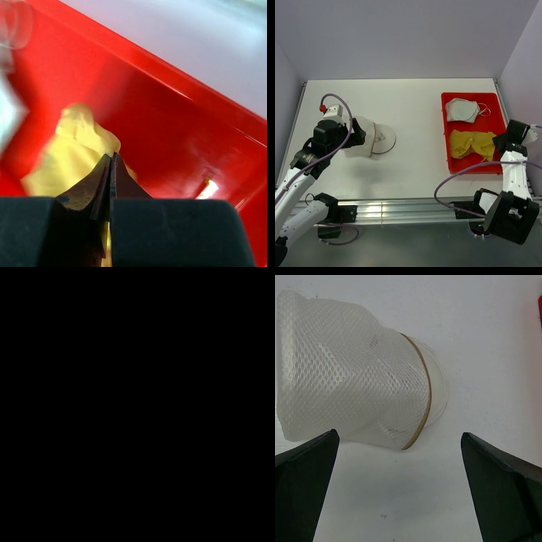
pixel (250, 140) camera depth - 19.6 cm
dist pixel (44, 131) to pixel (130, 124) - 12.0 cm
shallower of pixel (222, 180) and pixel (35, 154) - pixel (222, 180)
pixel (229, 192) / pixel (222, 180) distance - 1.3 cm
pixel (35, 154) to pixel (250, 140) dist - 25.6 cm
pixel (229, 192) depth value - 21.3 cm
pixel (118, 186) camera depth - 8.9 cm
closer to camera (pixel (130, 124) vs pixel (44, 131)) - pixel (130, 124)
